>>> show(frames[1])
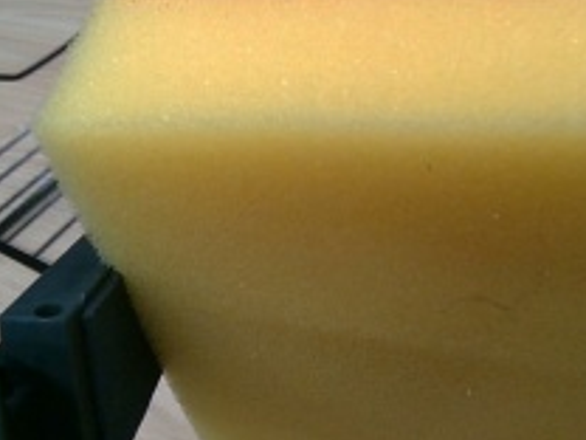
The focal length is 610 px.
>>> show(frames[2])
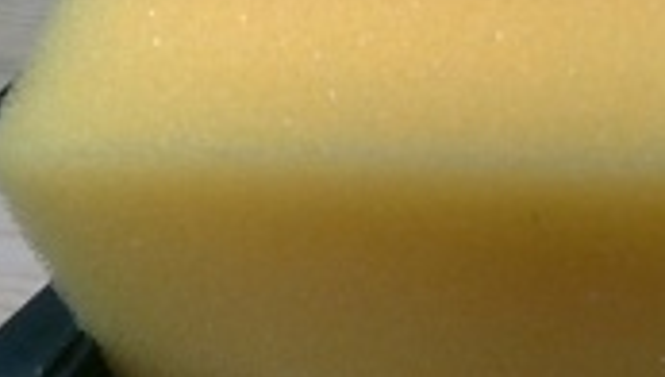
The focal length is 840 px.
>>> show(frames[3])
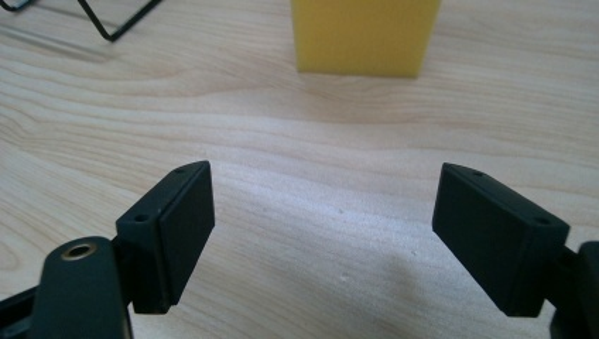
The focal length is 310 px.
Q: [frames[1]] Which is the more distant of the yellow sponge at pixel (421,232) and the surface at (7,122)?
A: The surface at (7,122) is farther.
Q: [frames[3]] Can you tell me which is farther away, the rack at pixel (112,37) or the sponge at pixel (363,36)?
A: That's the rack.
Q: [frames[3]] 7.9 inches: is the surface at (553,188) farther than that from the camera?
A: no
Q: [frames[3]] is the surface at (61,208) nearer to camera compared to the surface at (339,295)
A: no
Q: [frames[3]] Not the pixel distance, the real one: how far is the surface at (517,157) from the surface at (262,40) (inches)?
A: I get 6.3 inches.
